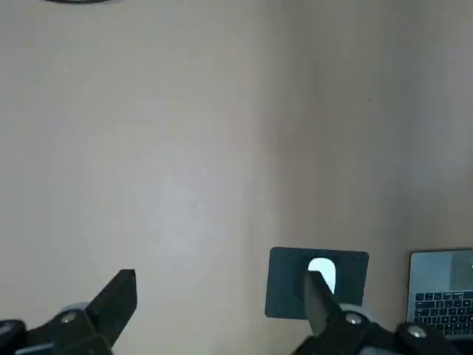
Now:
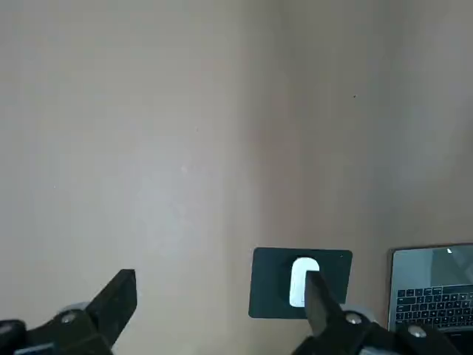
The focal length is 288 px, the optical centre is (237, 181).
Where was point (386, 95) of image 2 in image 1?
[402, 97]
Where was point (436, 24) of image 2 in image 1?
[452, 28]
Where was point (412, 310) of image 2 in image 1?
[431, 315]
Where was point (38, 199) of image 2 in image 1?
[67, 197]
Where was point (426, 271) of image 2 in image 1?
[445, 275]
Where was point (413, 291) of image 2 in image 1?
[432, 294]
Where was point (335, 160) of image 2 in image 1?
[352, 161]
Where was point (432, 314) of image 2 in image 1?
[453, 320]
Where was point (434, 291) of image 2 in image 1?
[454, 295]
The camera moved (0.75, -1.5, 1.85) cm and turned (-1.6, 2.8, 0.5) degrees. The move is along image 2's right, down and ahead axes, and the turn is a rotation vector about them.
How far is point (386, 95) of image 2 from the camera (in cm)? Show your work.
Same point in image 1: (402, 97)
Lens distortion: small
Corrected for the turn = (402, 97) rotated by (1.6, -2.8, -0.5) degrees = (384, 89)
Shift in y = 89 − 95 = -6 px, too small to triangulate
Depth ≈ 53.4 cm
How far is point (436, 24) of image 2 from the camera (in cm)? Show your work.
Same point in image 1: (452, 28)
Lens distortion: small
Corrected for the turn = (452, 28) rotated by (1.6, -2.8, -0.5) degrees = (433, 21)
Shift in x = 433 − 436 = -3 px, too small to triangulate
Depth ≈ 51.4 cm
